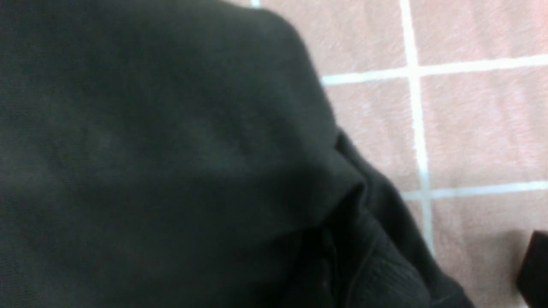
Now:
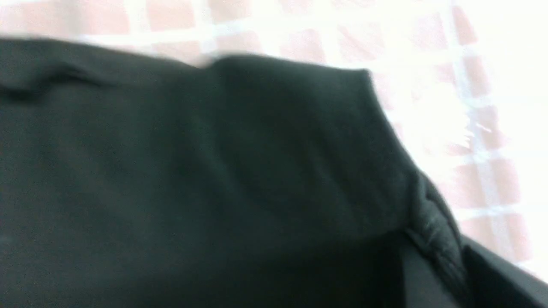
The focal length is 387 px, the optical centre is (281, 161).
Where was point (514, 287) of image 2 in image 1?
on the gripper
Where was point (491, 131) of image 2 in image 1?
out of view
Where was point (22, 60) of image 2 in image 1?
out of view
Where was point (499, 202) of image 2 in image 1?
out of view
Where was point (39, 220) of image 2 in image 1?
out of view
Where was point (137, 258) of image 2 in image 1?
out of view
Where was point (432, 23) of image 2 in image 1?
out of view
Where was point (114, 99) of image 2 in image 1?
out of view
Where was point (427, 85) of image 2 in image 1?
out of view
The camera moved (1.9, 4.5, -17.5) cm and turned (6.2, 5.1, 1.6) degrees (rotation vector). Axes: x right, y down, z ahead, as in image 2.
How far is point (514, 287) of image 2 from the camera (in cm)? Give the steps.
Same point in image 1: it moves with the camera, so can't triangulate
Estimated depth: about 8.2 cm
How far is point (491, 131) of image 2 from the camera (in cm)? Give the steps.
Same point in image 1: out of view, so can't triangulate
Estimated depth: about 29.4 cm
